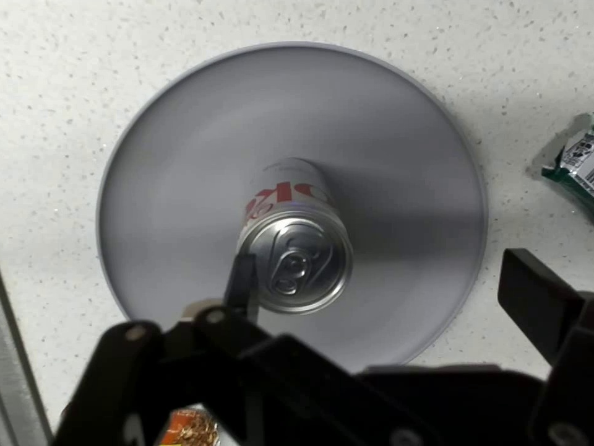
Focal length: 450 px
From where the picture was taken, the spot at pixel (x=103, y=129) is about 11 inches away.
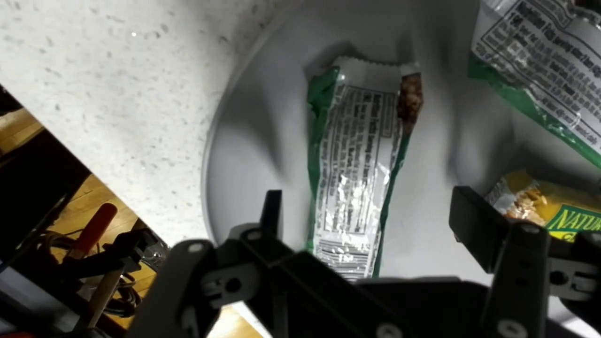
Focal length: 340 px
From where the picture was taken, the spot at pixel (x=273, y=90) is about 6 inches away.
